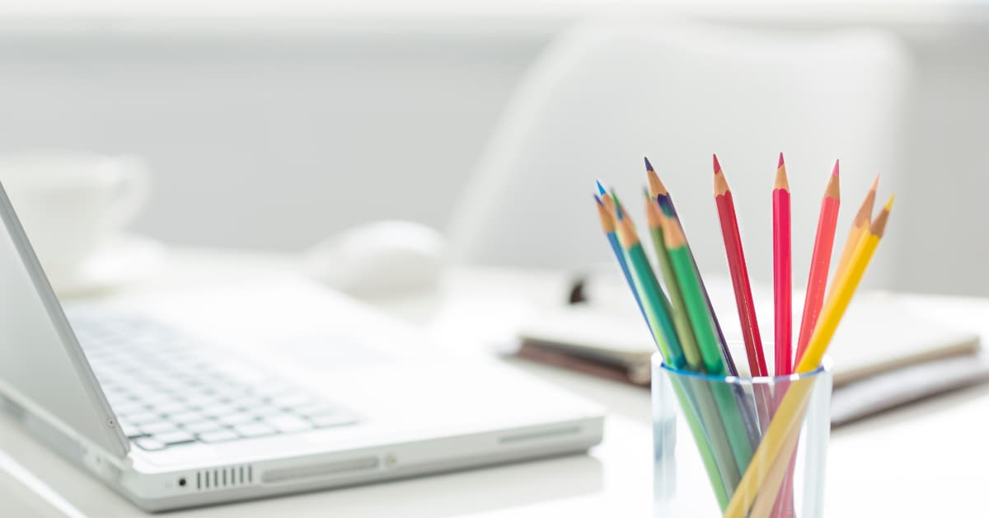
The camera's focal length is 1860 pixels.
Q1. In the actual world, the notebook at <852, 350> is how far from the laptop keyboard at <191, 389>?
A1. 36.6 centimetres

Q2. What distance separates the pencil in glass at <707, 339> from the camera?
A2. 70.6 centimetres

Q3. Range to the orange colored pencil at <820, 261>?
A3. 73.7 centimetres

Q4. How much distance separates the camera from the red colored pencil at <782, 271>?
A4. 74.4 centimetres

Q5. Would the notebook at <852, 350> be farther from the viewpoint than the surface at <99, 416>? Write 1 for yes and 0 for no.
A5. 1

